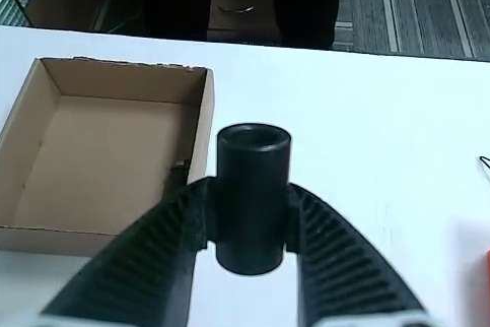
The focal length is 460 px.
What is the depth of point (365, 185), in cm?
38.1
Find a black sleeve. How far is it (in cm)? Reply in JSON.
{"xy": [254, 178], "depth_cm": 13.1}
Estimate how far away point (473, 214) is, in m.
0.368
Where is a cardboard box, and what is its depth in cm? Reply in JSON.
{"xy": [84, 241], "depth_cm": 31.3}
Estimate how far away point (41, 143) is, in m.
0.394
